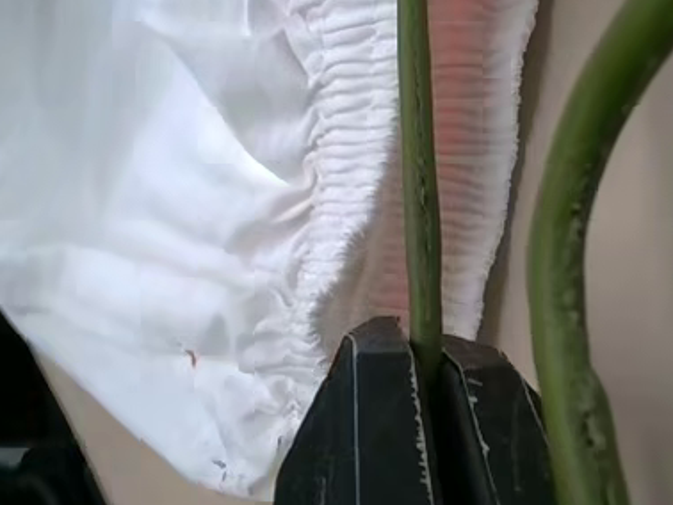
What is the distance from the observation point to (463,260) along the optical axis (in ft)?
0.462

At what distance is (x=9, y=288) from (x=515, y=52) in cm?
18.9

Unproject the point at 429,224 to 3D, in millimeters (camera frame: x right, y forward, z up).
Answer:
(11, 84, 3)

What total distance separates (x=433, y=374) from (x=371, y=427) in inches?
0.62

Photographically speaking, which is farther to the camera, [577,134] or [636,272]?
[636,272]

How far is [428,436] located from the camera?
6.4cm

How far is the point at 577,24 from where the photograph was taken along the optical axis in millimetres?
142

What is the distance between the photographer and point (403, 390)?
0.226 feet

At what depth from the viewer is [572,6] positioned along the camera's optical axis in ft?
0.471

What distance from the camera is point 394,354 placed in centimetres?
7.4

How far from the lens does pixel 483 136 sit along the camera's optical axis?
0.141 metres

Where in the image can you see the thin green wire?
(412,127)

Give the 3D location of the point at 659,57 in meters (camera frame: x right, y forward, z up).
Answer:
(0.027, 0.058, 0.016)

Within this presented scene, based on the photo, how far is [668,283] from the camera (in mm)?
130

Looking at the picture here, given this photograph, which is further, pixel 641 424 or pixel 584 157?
pixel 641 424

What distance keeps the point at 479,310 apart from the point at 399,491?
87 millimetres
